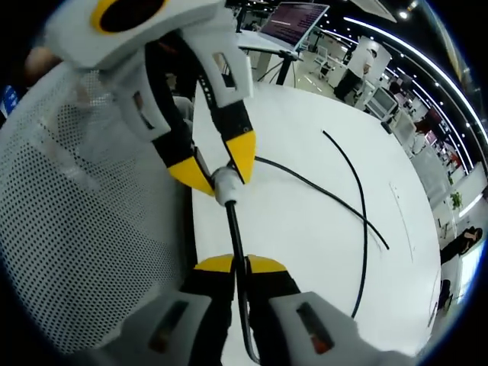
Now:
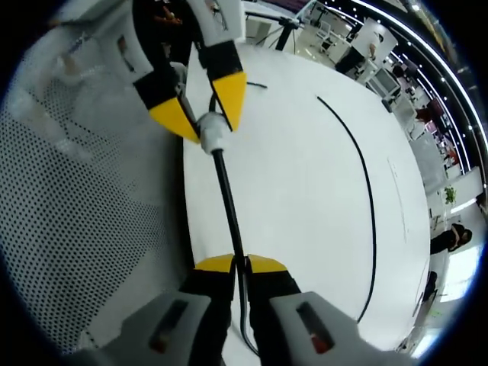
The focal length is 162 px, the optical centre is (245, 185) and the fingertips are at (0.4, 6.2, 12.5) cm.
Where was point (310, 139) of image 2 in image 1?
[313, 176]
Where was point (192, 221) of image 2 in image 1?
[199, 246]
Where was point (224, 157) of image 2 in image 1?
[235, 208]
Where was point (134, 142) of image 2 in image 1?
[140, 173]
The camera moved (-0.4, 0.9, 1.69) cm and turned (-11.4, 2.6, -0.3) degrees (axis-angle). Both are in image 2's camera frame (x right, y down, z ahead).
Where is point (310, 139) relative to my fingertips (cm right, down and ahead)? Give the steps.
Match in image 1: (313, 176)
Lens distortion: small
Without the rotation = (313, 176) rotated by (11.4, -2.6, 0.3) degrees = (307, 144)
Disparity in y = 144 - 139 = 5 px, too small to triangulate
Depth: about 27.4 cm
Right of the camera: about 12.2 cm
Down from the camera: about -8.5 cm
Offset = (right, down, depth) - fingertips = (12.2, -8.5, 27.4) - (0.4, 6.2, 12.5) = (11.8, -14.7, 14.9) cm
Would closing now pinch that exact spot? no
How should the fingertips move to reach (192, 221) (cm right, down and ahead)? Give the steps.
Match in image 1: (199, 246)
Lens distortion: small
Without the rotation = (199, 246) rotated by (11.4, -2.6, 0.3) degrees = (193, 212)
Disparity in y = 212 - 221 = -9 px, too small to triangulate
Depth: about 18.0 cm
Right of the camera: about -6.2 cm
Down from the camera: about 4.3 cm
Offset = (right, down, depth) - fingertips = (-6.2, 4.3, 18.0) - (0.4, 6.2, 12.5) = (-6.6, -1.9, 5.5) cm
Would closing now pinch that exact spot? no
